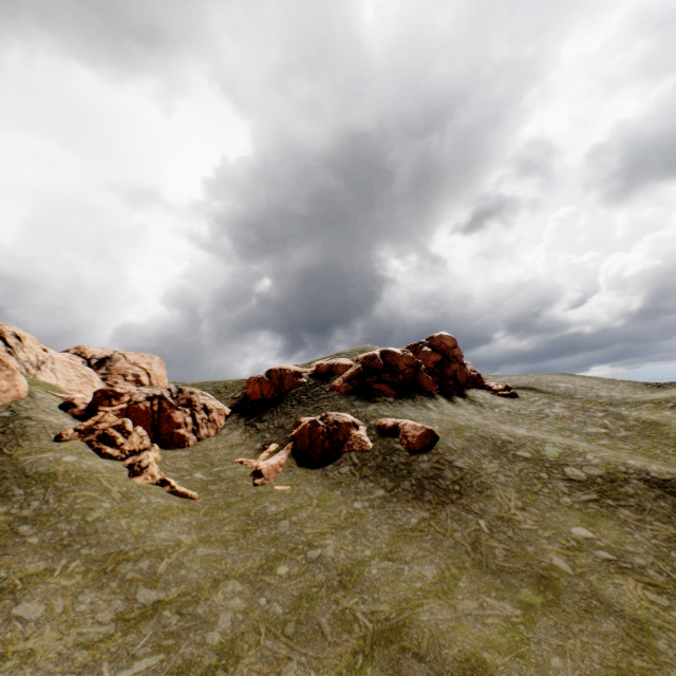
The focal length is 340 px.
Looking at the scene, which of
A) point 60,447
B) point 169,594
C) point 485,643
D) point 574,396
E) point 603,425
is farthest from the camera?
point 574,396

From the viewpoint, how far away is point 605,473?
76.3 ft

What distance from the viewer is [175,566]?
16031 millimetres

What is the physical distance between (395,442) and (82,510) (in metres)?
20.3

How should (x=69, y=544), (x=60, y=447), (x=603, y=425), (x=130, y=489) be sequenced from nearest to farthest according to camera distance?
(x=69, y=544), (x=130, y=489), (x=60, y=447), (x=603, y=425)

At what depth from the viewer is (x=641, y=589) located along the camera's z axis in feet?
50.0

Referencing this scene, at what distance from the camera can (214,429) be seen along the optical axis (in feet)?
115

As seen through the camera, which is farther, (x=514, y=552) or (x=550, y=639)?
(x=514, y=552)

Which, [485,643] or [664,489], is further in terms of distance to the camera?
[664,489]

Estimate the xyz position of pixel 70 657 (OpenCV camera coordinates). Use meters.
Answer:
(-9.21, 10.99, 11.62)

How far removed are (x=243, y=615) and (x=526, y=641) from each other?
11.1m

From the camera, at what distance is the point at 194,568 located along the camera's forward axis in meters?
16.1

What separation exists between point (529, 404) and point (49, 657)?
43.5 metres

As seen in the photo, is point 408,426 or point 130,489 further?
point 408,426

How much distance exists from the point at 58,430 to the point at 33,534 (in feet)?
39.0

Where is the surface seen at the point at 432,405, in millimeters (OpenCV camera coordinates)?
(9763, 6927, 34906)

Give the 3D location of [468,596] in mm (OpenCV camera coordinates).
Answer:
(5705, 11294, 14781)

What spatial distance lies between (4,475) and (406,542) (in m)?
22.5

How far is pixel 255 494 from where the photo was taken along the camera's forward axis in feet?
76.2

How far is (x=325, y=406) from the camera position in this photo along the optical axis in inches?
1348

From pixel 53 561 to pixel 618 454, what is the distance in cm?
3655

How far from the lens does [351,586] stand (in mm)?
15305

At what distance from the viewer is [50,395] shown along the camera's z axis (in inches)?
1387
